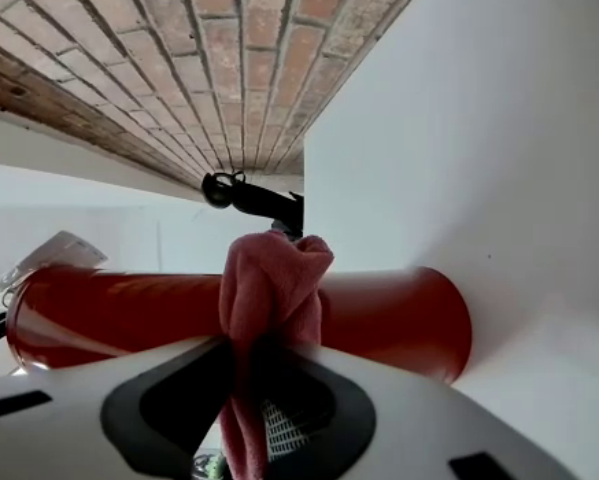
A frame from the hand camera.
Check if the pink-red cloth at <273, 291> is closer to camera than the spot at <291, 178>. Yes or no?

Yes.

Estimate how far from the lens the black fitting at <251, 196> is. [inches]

38.1 in.

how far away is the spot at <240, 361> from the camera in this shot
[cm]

9.6 cm.

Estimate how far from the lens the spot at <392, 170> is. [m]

0.259 m.

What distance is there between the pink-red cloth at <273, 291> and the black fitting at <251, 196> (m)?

0.923 m.

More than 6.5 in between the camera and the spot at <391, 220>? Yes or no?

Yes.

